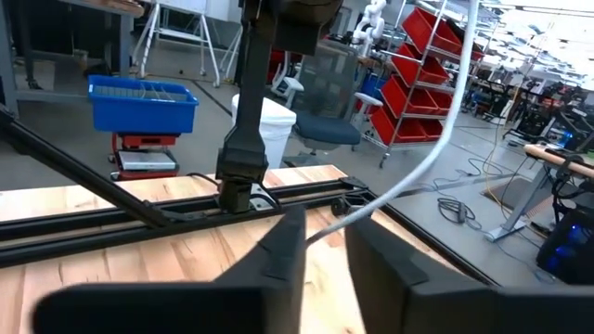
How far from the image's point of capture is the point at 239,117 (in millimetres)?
487

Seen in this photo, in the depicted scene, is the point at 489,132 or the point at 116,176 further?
the point at 489,132

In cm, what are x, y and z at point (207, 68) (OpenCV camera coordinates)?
(-143.0, -158.7, 472.0)

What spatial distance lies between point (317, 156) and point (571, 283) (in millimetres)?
1983

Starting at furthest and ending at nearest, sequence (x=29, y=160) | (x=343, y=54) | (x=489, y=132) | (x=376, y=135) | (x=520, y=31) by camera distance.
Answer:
(x=489, y=132)
(x=520, y=31)
(x=376, y=135)
(x=343, y=54)
(x=29, y=160)

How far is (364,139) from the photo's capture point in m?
3.630

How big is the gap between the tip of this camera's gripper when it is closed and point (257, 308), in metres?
0.076

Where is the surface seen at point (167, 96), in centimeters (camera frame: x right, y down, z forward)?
(-79.9, -44.0, 183.0)

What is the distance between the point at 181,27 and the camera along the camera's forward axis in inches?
176.89

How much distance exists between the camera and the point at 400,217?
0.711 metres

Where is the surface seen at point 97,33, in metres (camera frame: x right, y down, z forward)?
(-1.671, -1.127, 2.481)

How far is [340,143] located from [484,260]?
1275 mm

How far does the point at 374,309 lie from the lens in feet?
0.254

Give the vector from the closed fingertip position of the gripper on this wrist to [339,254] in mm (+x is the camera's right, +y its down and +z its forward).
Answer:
(65, 140, 446)

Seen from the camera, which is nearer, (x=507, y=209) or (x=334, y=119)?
(x=334, y=119)

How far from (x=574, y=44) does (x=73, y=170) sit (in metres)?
5.544

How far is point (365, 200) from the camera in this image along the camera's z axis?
28.49 inches

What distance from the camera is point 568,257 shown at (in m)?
1.953

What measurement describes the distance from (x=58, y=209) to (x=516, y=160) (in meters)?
5.310

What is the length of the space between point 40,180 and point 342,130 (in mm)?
1865

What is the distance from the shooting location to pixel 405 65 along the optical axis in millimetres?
2890

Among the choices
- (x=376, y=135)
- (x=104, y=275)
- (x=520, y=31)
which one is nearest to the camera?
(x=104, y=275)

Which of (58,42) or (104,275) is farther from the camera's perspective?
(58,42)

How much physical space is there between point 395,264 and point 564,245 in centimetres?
263.0

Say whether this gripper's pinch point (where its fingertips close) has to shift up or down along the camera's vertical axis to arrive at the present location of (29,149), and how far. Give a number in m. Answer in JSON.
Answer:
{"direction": "up", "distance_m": 0.040}

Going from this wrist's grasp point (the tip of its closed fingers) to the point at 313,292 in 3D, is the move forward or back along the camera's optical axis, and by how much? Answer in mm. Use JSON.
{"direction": "forward", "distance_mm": 350}

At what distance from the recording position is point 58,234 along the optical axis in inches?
17.12
